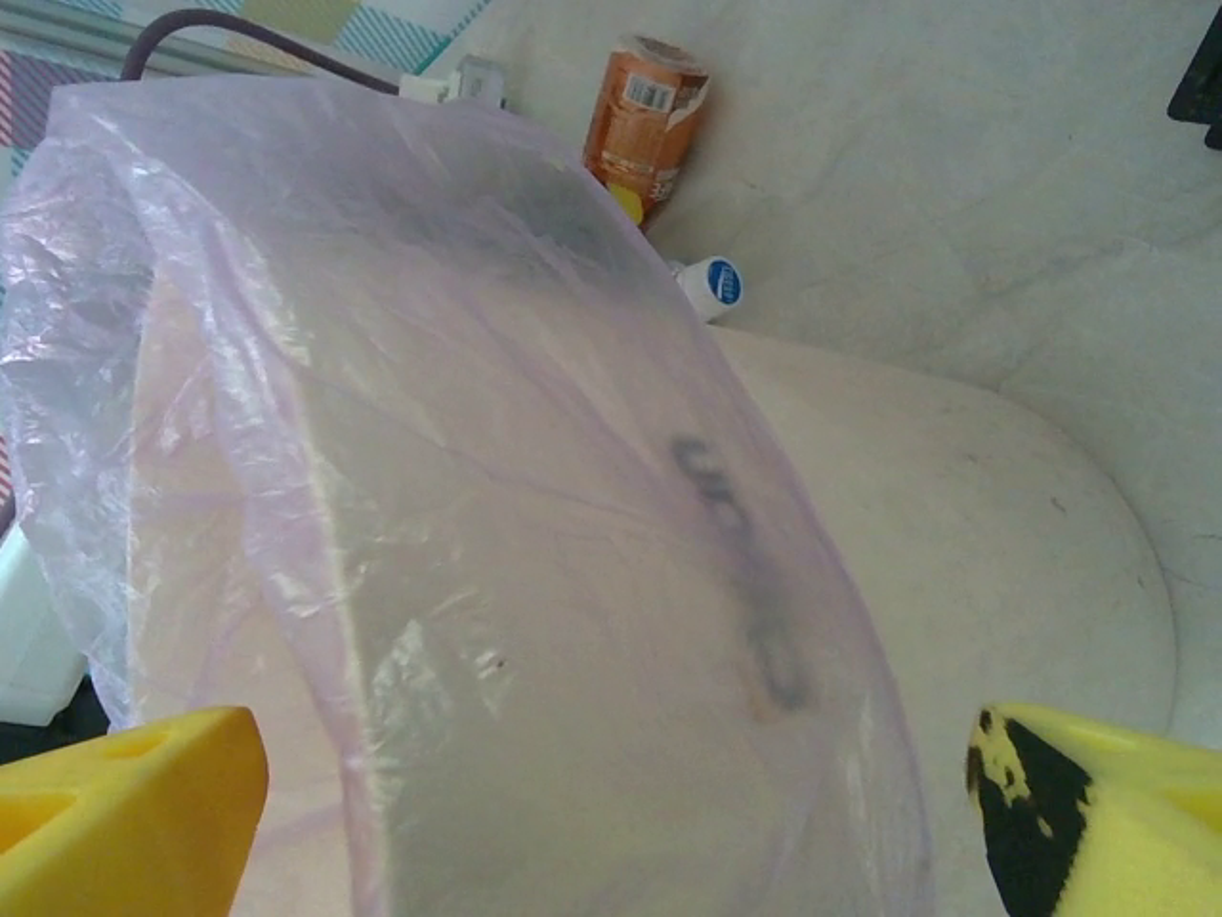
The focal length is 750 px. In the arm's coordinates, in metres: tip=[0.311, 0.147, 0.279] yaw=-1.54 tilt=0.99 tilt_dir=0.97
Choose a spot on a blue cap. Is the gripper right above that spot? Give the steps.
Blue cap: pixel (722, 283)
Going straight down, the gripper lands at: (613, 744)
Offset right in the image ≈ -0.195 m (measured in the arm's xy plane; from this camera angle, the point appears right of the landing spot)
Offset up in the image ≈ 0.146 m
Image right, in the arm's axes = (cos(yaw), sin(yaw)) = (cos(-1.54), sin(-1.54)) = (0.031, -1.000)
Image up, in the arm's axes = (-sin(yaw), cos(yaw)) = (1.000, 0.031)
Move = offset right × image right + offset up × image up = -0.195 × (0.031, -1.000) + 0.146 × (1.000, 0.031) = (0.140, 0.200) m
Target = tip + move = (0.311, 0.147) + (0.140, 0.200) = (0.451, 0.347) m
Length of the move = √(0.140² + 0.200²) = 0.244 m
Lined up (within 0.02 m)? 0.244 ≥ 0.02, so no
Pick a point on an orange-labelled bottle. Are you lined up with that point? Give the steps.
Orange-labelled bottle: pixel (650, 106)
Going straight down, the gripper lands at: (613, 744)
Offset right in the image ≈ -0.225 m (measured in the arm's xy plane; from this camera angle, the point appears right of the landing spot)
Offset up in the image ≈ 0.251 m
Image right, in the arm's axes = (cos(yaw), sin(yaw)) = (cos(-1.54), sin(-1.54)) = (0.031, -1.000)
Image up, in the arm's axes = (-sin(yaw), cos(yaw)) = (1.000, 0.031)
Move = offset right × image right + offset up × image up = -0.225 × (0.031, -1.000) + 0.251 × (1.000, 0.031) = (0.244, 0.233) m
Target = tip + move = (0.311, 0.147) + (0.244, 0.233) = (0.555, 0.380) m
Length of the move = √(0.244² + 0.233²) = 0.337 m
Lined up (within 0.02 m)? 0.337 ≥ 0.02, so no
